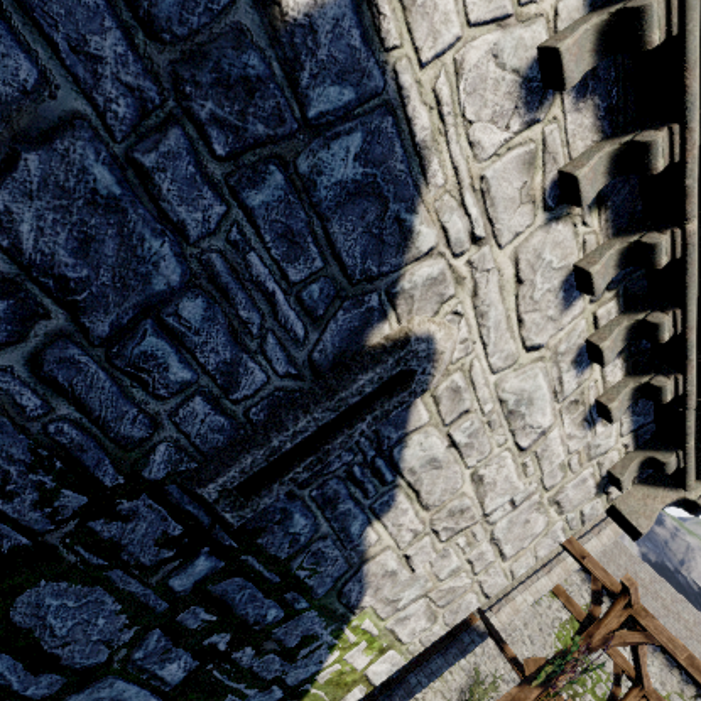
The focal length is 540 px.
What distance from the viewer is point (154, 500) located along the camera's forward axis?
422 centimetres

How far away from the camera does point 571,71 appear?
3.75m

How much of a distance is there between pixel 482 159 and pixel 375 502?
335cm

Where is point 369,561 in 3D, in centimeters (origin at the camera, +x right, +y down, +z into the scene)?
(18, 224, 594)

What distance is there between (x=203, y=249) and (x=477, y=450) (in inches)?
147

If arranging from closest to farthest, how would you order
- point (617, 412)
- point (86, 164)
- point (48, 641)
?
point (86, 164), point (48, 641), point (617, 412)

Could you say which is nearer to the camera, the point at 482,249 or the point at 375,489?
the point at 482,249

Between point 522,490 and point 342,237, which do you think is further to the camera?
point 522,490

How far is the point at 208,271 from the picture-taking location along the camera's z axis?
3475 mm

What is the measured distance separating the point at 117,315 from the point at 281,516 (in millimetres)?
2505

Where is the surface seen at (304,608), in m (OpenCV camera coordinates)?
(-0.49, 2.70, 5.84)

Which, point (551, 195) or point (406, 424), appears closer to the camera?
point (551, 195)

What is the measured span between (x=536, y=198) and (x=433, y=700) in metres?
24.9

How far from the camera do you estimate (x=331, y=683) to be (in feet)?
22.5

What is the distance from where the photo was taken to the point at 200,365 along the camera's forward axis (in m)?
3.80

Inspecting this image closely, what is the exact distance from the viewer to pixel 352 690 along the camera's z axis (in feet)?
23.6

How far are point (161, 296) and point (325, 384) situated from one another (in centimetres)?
153

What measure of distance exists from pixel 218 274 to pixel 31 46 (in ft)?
5.20

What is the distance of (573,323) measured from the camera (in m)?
5.49

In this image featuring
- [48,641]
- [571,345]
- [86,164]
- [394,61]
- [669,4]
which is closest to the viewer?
[86,164]

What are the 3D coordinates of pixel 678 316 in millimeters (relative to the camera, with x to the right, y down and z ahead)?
(3230, -353, 5542)

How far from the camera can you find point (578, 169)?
14.1 feet

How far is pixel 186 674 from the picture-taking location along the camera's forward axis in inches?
216
